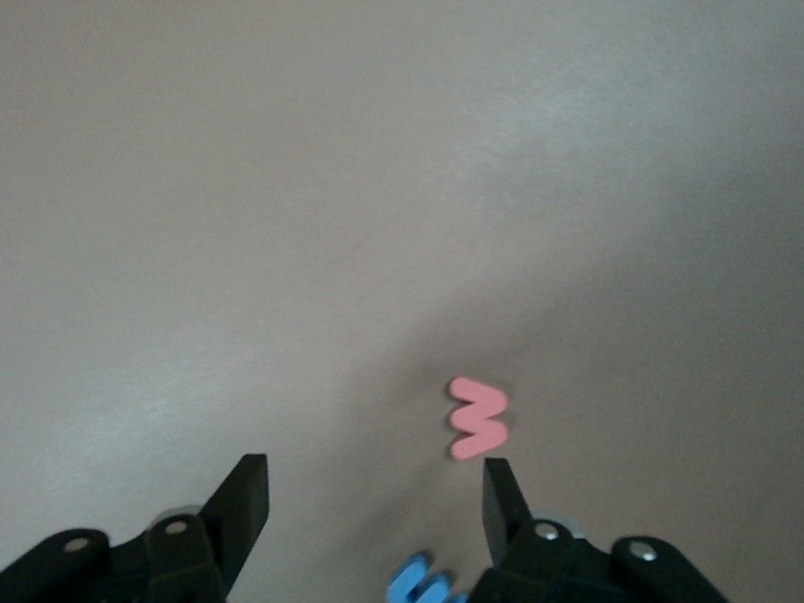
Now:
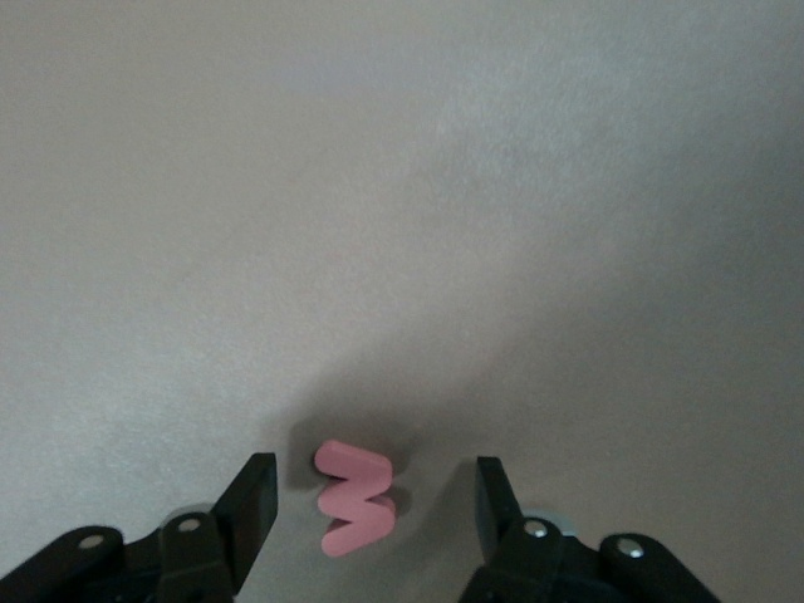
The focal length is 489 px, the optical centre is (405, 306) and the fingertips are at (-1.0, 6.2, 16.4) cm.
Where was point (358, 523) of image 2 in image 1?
[480, 435]
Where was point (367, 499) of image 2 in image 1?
[487, 417]
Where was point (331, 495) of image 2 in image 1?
[460, 414]
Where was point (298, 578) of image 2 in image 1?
[430, 478]
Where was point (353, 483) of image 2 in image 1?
[477, 405]
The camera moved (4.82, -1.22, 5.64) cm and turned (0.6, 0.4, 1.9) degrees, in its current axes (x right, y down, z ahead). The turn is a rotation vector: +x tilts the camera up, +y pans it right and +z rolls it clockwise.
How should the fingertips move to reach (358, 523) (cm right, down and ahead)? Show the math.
In image 1: (480, 435)
Lens distortion: small
Corrected for the turn = (480, 435) rotated by (-0.6, -0.4, -1.9) degrees = (481, 438)
Disparity in x = 481 − 358 = 123 px
Pixels from centre = 481 − 405 = 76 px
Depth = (focal length × move right − pixels from centre × move ahead) ÷ disparity = (489 × 4.82 − 76 × 5.64) ÷ 123 = (2356.98 − 428.64) ÷ 123 = 1928.34 ÷ 123 = 15.7 cm
Right of the camera = (x − centre x) × depth ÷ focal length = (358 − 405) × 15.7 ÷ 489 = -1.5 cm
Down from the camera = (y − centre y) × depth ÷ focal length = (523 − 306) × 15.7 ÷ 489 = 7.0 cm
From the fingertips = (right, down, depth) − fingertips = (-1.5, 7.0, 15.7) − (-1.0, 6.2, 16.4) = (-0.5, 0.8, -0.7) cm
Is that point where the fingertips would close? yes
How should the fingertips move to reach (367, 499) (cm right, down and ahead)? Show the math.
In image 1: (487, 417)
Lens distortion: small
Corrected for the turn = (487, 417) rotated by (-0.6, -0.4, -1.9) degrees = (487, 420)
Disparity in x = 487 − 367 = 120 px
Pixels from centre = 487 − 405 = 82 px
Depth = (focal length × move right − pixels from centre × move ahead) ÷ disparity = (489 × 4.82 − 82 × 5.64) ÷ 120 = (2356.98 − 462.48) ÷ 120 = 1894.5 ÷ 120 = 15.8 cm
Right of the camera = (x − centre x) × depth ÷ focal length = (367 − 405) × 15.8 ÷ 489 = -1.2 cm
Down from the camera = (y − centre y) × depth ÷ focal length = (499 − 306) × 15.8 ÷ 489 = 6.2 cm
From the fingertips = (right, down, depth) − fingertips = (-1.2, 6.2, 15.8) − (-1.0, 6.2, 16.4) = (-0.2, 0.0, -0.6) cm
Is that point where the fingertips would close? yes
